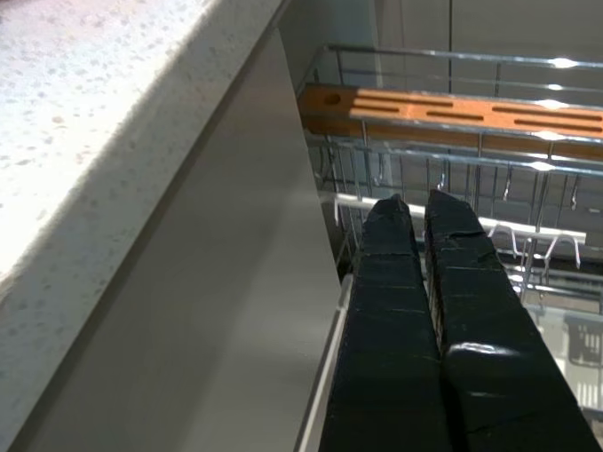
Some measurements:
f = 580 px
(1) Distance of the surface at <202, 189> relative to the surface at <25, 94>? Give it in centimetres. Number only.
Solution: 9.6
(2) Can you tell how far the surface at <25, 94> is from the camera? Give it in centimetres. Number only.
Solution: 23.9
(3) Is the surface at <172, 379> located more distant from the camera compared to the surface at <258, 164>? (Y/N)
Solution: N
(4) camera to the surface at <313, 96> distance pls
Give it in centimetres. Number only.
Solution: 64.2
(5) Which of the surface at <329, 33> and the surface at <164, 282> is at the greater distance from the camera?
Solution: surface at <329, 33>
